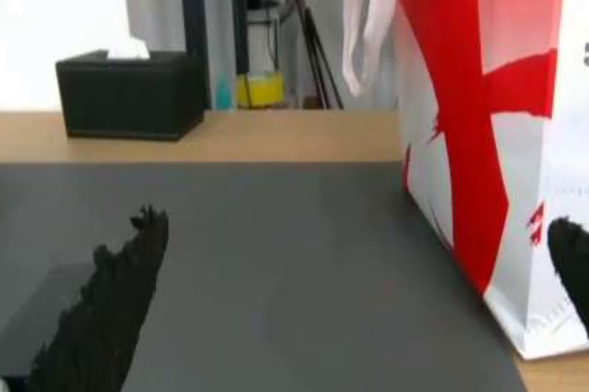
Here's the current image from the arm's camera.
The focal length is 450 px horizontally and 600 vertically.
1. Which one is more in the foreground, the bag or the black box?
bag
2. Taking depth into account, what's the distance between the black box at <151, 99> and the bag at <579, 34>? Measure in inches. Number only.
24.4
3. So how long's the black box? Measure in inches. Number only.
9.2
